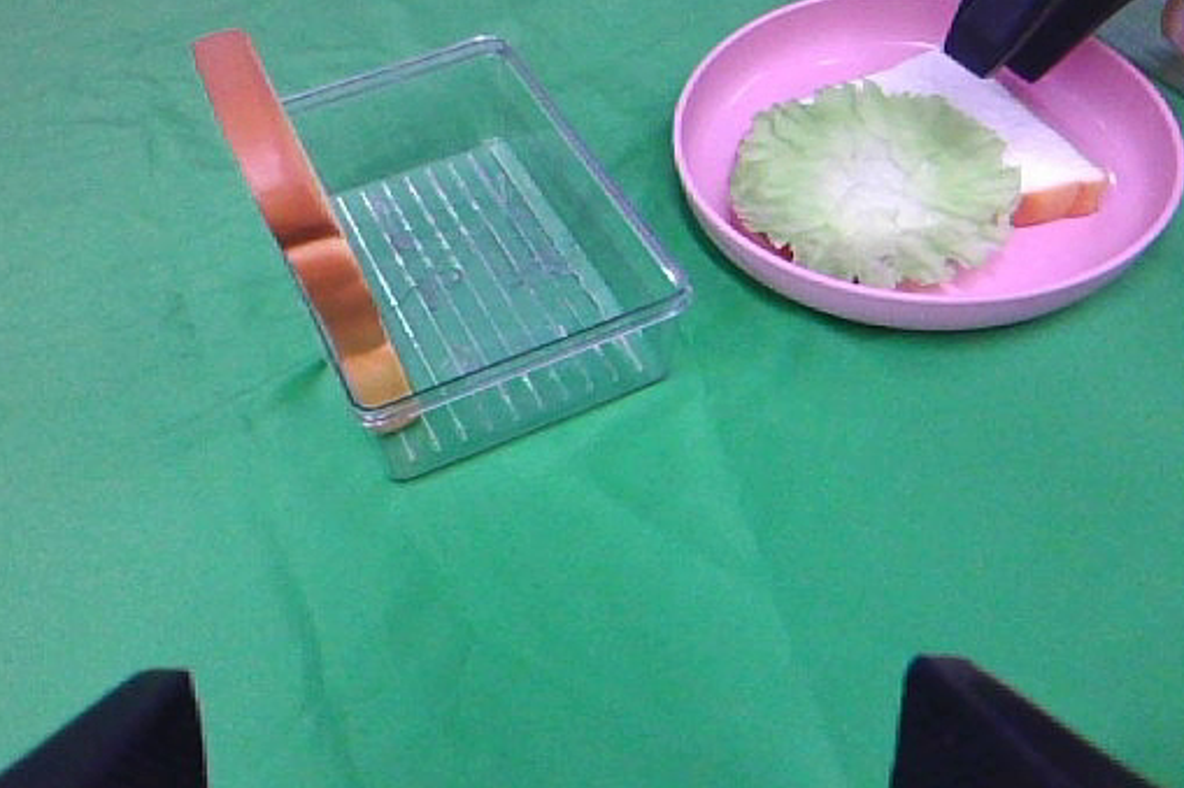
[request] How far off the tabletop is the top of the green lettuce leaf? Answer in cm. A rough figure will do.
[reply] Measured up from the tabletop, the highest point of the green lettuce leaf is at 3 cm.
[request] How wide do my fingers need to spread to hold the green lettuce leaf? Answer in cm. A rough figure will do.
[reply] For the green lettuce leaf, the width is 11 cm.
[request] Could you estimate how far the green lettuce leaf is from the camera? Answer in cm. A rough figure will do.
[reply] From the viewpoint of this photo, the green lettuce leaf is 49 cm away.
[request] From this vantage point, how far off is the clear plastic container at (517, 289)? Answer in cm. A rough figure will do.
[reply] From where the picture was taken, the clear plastic container at (517, 289) is about 49 cm away.
